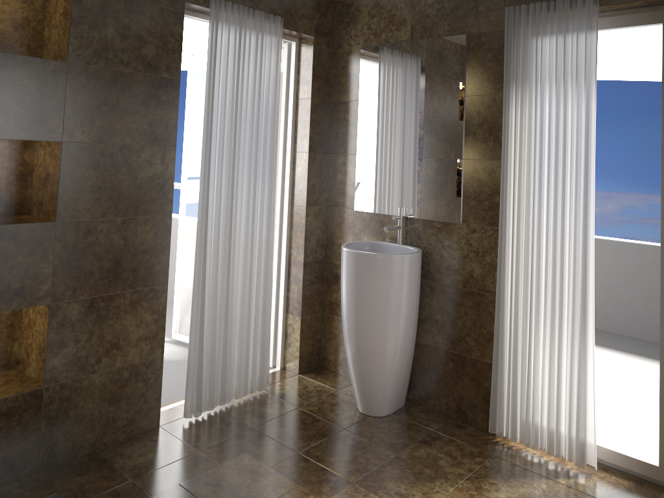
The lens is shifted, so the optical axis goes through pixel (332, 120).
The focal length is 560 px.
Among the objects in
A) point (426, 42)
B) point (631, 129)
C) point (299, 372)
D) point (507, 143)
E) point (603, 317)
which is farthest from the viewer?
point (631, 129)

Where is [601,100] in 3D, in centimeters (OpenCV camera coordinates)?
(790, -58, 1644)

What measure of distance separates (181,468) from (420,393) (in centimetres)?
139

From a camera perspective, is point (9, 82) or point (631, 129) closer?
point (9, 82)

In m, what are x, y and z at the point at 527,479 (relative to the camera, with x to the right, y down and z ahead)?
(0.88, 1.62, 2.52)

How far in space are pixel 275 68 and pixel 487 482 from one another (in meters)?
2.37

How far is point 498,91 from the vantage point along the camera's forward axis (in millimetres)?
3053

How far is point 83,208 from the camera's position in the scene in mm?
2576

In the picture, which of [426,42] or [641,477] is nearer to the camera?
[641,477]

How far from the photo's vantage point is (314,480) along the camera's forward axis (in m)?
2.44

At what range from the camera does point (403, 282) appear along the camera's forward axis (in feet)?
9.89

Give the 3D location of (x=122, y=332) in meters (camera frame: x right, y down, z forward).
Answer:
(-1.01, 1.03, 2.71)

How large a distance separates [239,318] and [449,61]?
1.91m

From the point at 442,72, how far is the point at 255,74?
110cm

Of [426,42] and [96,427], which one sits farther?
[426,42]

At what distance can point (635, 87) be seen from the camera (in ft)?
53.6

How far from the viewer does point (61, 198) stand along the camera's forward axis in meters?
2.50

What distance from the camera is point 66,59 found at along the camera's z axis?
8.30ft

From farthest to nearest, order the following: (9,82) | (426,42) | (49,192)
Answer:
(426,42) → (49,192) → (9,82)

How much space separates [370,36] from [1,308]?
2492 mm

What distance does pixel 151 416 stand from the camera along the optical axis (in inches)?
111

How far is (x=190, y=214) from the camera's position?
13.8 ft

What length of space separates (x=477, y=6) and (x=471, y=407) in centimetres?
220
